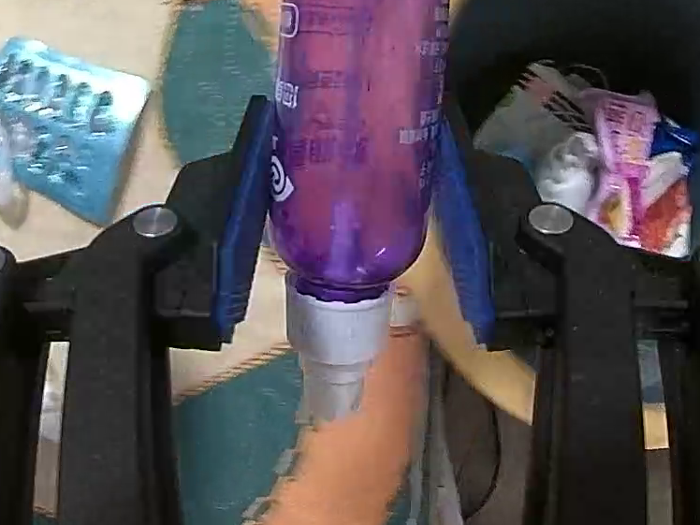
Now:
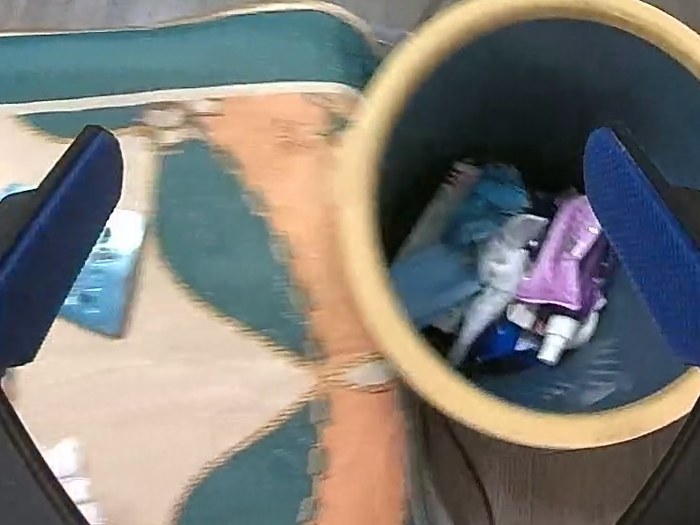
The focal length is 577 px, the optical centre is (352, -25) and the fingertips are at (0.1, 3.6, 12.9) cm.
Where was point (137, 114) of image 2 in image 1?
out of view
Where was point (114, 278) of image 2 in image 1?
[105, 156]
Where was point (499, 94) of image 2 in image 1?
out of view
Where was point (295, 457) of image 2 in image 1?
[284, 399]
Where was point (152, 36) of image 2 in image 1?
out of view
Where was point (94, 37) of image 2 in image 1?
out of view
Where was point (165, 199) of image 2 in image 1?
[174, 64]
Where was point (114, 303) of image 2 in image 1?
[101, 186]
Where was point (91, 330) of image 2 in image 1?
[77, 216]
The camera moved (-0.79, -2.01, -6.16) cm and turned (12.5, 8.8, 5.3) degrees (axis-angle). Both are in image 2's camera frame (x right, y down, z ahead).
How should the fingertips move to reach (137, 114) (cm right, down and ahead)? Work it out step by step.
Match in image 1: out of view, so can't triangulate
Estimated depth ≈ 30.4 cm
Right of the camera ≈ -12.2 cm
Down from the camera ≈ 7.9 cm
From the fingertips = (right, down, depth) − fingertips = (-12.2, 7.9, 30.4) − (0.1, 3.6, 12.9) = (-12.3, 4.3, 17.5) cm
Would the fingertips close on that exact spot? no
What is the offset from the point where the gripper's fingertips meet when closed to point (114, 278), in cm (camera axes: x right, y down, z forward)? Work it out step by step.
Match in image 1: (105, 156)
Lens distortion: too large to triangulate
Estimated depth ≈ 24.7 cm
Right of the camera ≈ -12.1 cm
Down from the camera ≈ 15.5 cm
From the fingertips = (right, down, depth) − fingertips = (-12.1, 15.5, 24.7) − (0.1, 3.6, 12.9) = (-12.2, 11.9, 11.8) cm
Would the fingertips close on that exact spot? no
